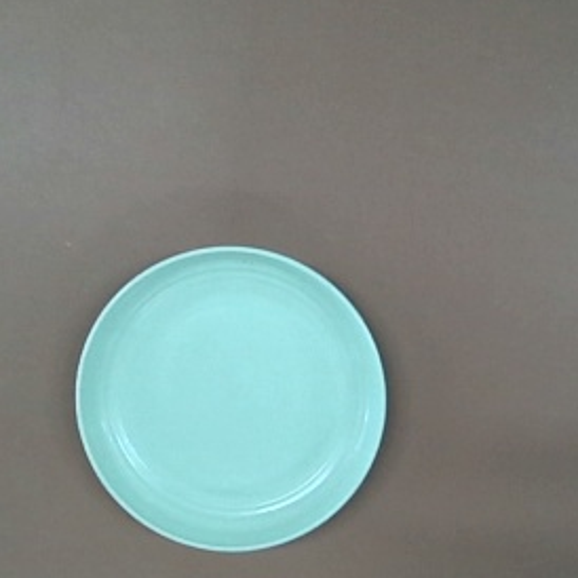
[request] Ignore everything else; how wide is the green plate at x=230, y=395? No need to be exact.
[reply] 20 centimetres
